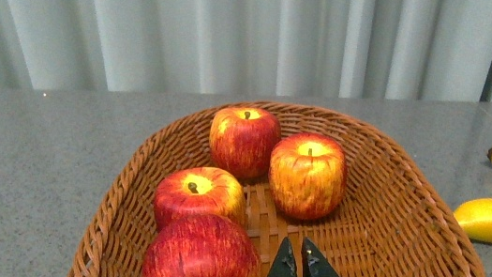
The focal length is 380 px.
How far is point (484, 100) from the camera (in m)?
0.658
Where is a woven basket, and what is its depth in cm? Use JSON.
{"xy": [393, 240], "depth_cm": 28.2}
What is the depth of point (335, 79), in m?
0.661
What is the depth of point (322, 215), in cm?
31.8
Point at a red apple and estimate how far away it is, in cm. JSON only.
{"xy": [246, 132], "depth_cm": 34.1}
